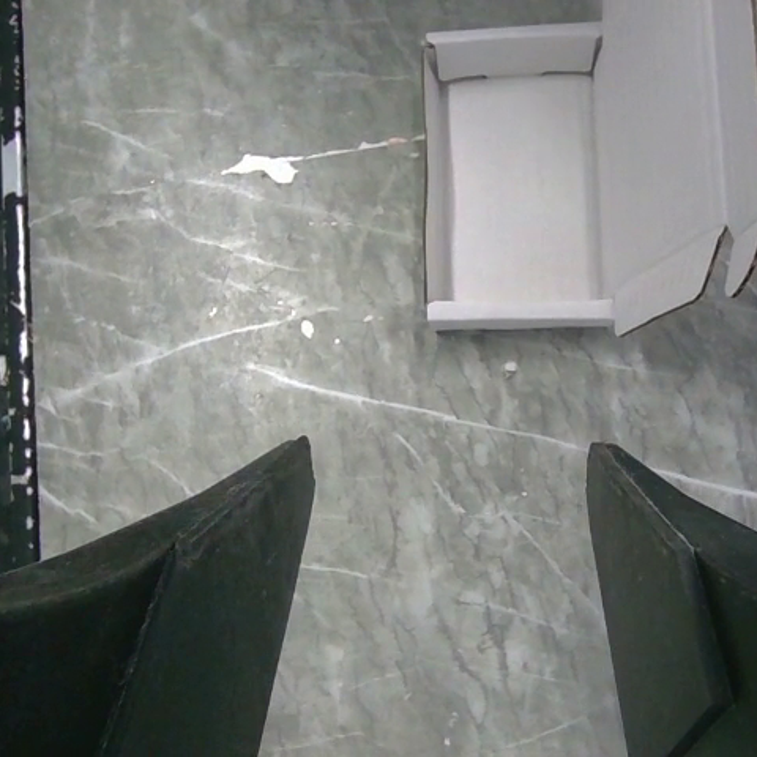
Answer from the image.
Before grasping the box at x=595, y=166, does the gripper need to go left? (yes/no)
No.

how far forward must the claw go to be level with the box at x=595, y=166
About 19.9 centimetres.

